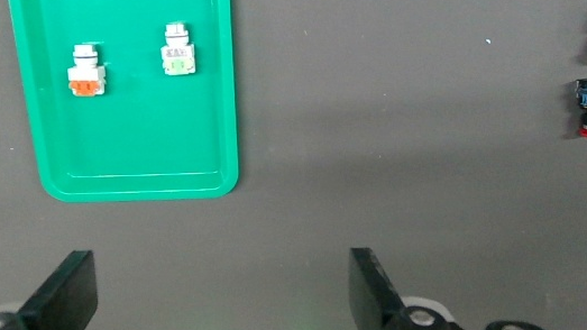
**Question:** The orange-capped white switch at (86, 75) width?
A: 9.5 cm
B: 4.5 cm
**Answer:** B: 4.5 cm

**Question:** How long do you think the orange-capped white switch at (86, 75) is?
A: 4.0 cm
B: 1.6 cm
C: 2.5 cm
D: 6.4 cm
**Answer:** D: 6.4 cm

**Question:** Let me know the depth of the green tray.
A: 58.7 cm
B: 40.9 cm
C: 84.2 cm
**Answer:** A: 58.7 cm

